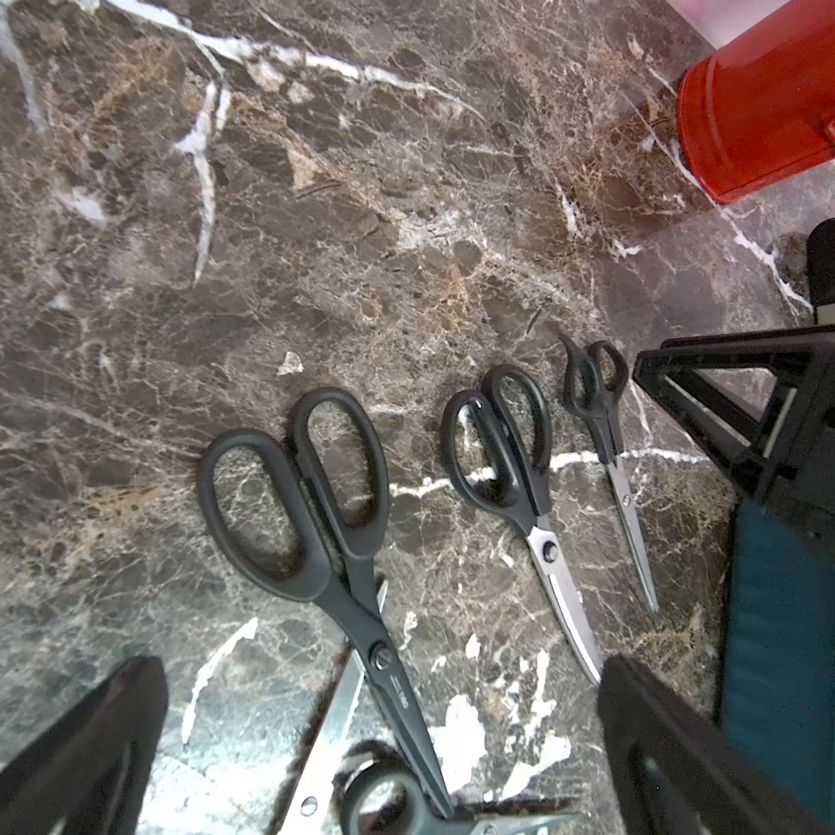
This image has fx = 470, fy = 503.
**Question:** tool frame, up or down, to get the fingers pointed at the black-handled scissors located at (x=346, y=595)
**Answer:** It's down.

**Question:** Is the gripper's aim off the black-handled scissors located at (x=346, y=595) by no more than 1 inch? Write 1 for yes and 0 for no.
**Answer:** 0

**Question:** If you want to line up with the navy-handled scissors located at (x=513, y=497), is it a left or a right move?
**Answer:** Going by the photo, right.

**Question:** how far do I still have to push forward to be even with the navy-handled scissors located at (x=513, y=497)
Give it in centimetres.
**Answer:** 11.7 centimetres or so.

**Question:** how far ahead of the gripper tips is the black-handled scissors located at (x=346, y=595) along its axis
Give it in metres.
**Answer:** Around 0.071 metres to go.

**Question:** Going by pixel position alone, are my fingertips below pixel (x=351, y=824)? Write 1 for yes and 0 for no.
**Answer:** 0.

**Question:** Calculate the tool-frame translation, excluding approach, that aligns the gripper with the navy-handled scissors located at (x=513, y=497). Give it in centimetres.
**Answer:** The gripper should go 6.3 centimetres right and 4.2 centimetres down.

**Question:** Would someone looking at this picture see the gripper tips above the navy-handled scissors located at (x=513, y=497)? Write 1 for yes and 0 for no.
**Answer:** 0.

